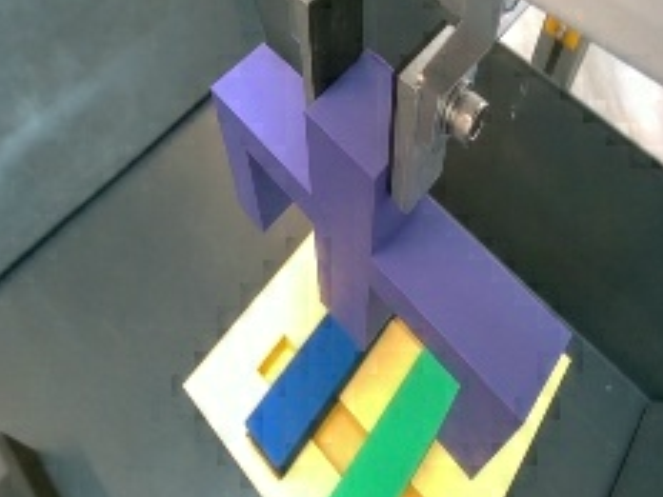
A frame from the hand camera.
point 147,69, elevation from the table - 42 mm
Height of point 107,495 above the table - 0 mm
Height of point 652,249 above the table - 110 mm
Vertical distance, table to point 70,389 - 0 mm
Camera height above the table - 411 mm
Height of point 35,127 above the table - 56 mm
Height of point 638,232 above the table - 113 mm
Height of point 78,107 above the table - 50 mm
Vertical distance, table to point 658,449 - 24 mm
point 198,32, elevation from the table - 41 mm
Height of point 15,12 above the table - 111 mm
